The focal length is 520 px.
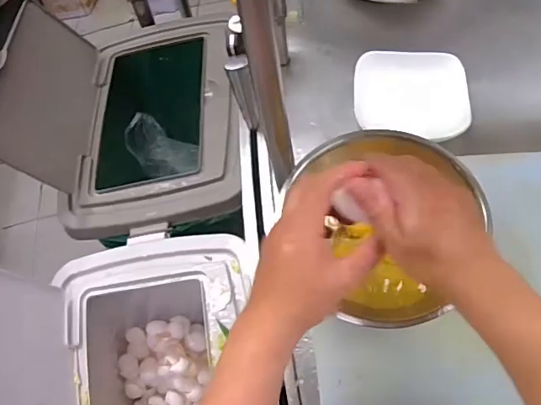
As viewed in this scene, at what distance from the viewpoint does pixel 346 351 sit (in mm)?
505

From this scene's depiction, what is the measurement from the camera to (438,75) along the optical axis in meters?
0.650

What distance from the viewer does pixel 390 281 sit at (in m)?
0.520

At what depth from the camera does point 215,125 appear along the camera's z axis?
3.125 ft

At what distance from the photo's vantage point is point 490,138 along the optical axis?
678 mm

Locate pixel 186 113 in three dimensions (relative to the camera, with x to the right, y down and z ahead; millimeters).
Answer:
(-223, -227, 1306)

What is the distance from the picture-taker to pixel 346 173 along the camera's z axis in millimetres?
393

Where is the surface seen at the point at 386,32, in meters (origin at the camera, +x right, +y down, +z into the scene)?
(0.175, -0.279, 0.798)

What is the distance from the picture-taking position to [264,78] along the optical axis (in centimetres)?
41.9

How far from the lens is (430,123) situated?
2.019ft

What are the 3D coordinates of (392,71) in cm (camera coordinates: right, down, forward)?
(15.4, -17.6, 65.9)

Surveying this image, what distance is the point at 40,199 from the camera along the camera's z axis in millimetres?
1942
